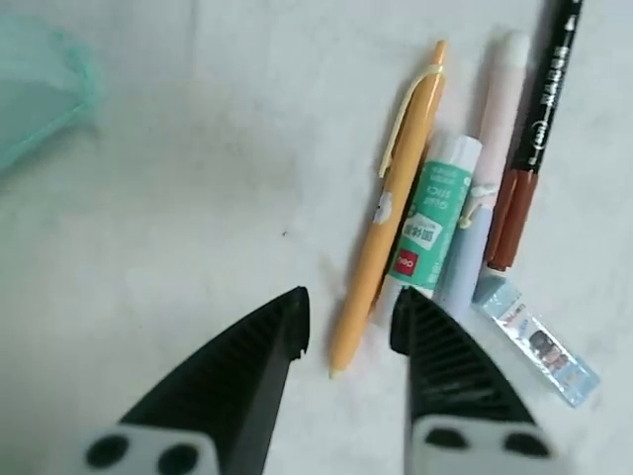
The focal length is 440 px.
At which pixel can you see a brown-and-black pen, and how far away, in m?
[534,130], 0.212 m

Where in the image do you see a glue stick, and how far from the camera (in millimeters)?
[433, 214], 203 millimeters

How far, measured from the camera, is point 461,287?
212mm

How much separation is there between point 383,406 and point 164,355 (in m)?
0.11

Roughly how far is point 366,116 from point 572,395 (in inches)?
6.76

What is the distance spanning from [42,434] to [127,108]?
0.15m

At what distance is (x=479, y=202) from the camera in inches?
8.26

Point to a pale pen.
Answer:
(484, 167)

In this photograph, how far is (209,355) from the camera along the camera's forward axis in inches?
4.12

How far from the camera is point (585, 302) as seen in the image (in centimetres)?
23.5

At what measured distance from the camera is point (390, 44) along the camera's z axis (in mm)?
207

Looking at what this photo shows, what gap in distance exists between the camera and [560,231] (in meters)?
0.23

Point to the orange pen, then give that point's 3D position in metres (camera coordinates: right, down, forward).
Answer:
(391, 208), at (0.030, -0.014, 0.206)

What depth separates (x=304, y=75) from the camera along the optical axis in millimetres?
202

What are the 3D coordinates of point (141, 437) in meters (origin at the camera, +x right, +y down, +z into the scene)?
(-0.032, 0.035, 0.078)

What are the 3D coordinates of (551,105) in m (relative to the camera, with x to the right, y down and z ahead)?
(0.106, -0.062, 0.211)

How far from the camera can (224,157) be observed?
199 millimetres

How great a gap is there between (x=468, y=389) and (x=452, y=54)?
6.67 inches
